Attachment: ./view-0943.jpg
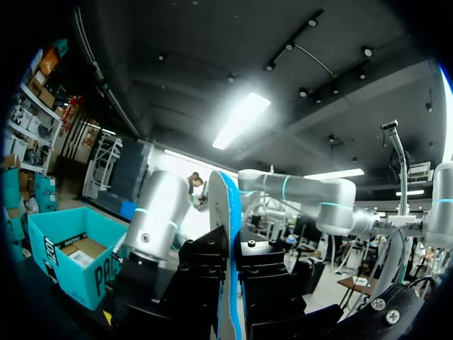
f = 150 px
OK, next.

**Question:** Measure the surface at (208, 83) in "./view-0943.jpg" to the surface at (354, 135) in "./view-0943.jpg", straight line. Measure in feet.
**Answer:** 9.3

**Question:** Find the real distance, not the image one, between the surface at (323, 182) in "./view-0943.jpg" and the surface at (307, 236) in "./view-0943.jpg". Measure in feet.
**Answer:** 6.2

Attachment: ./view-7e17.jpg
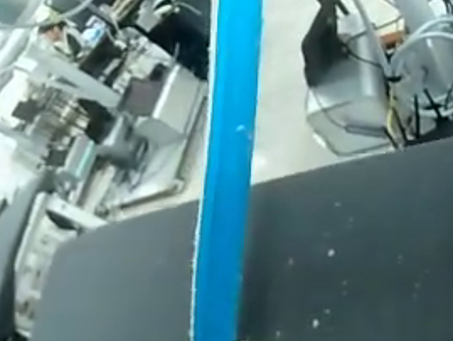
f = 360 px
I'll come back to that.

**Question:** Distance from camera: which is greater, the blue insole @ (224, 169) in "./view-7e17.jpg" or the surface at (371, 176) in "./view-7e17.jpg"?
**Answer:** surface at (371, 176) in "./view-7e17.jpg"

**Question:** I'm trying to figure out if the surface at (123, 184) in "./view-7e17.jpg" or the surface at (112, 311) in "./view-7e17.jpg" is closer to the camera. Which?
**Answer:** surface at (112, 311) in "./view-7e17.jpg"

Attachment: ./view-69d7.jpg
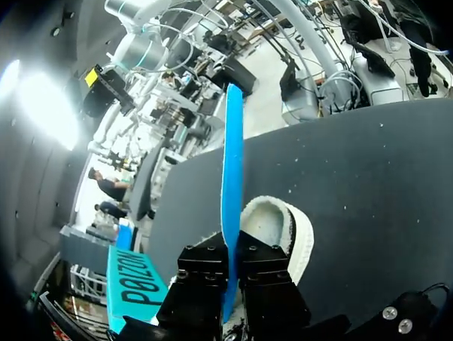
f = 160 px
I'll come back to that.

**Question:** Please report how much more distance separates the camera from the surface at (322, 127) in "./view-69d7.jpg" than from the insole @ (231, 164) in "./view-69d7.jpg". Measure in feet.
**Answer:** 0.3

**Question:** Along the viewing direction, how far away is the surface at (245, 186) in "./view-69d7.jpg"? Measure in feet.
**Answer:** 0.8

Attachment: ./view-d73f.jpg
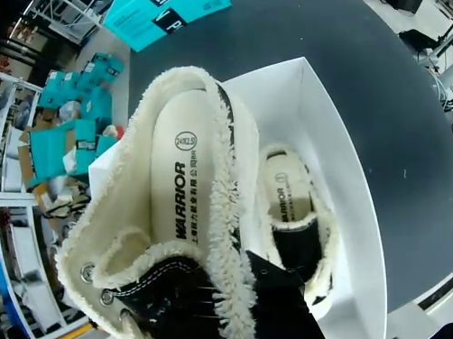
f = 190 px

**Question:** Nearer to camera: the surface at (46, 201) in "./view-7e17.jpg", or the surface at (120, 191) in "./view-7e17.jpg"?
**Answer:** surface at (46, 201) in "./view-7e17.jpg"

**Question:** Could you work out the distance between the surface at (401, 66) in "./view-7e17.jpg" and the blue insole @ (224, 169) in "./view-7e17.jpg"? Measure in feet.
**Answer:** 2.9

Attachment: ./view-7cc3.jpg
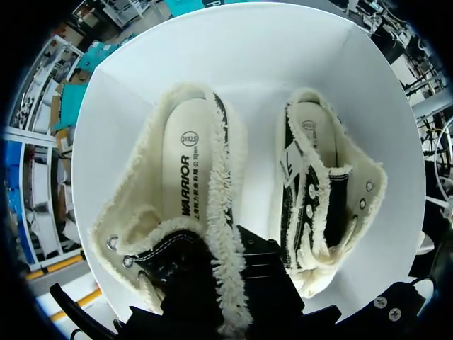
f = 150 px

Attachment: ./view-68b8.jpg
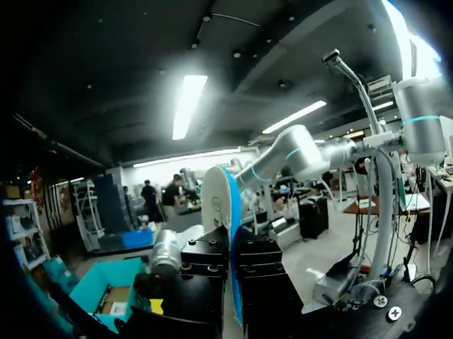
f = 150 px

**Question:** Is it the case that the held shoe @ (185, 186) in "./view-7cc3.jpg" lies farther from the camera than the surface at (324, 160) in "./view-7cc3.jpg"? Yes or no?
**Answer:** No

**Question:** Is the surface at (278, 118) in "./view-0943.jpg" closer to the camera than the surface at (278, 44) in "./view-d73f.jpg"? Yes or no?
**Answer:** No

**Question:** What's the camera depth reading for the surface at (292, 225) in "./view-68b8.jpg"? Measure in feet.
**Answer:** 6.4

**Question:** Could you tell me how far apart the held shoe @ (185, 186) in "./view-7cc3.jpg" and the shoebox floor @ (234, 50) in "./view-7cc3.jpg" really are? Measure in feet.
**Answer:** 0.5

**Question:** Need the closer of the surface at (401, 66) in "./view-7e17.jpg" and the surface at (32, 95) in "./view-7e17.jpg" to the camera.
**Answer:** surface at (401, 66) in "./view-7e17.jpg"

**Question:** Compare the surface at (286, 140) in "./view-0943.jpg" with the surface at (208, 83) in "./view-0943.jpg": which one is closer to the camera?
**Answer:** surface at (208, 83) in "./view-0943.jpg"

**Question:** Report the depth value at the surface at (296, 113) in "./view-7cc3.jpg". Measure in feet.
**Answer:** 0.5

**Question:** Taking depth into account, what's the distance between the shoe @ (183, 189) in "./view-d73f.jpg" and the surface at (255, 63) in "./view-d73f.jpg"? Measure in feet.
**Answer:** 1.0

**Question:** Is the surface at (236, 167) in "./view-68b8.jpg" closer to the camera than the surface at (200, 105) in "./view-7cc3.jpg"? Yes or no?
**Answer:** No

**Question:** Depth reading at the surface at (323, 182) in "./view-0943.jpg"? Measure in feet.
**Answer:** 1.4

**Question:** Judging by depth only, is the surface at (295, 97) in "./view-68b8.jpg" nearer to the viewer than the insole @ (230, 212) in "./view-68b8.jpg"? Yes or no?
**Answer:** No

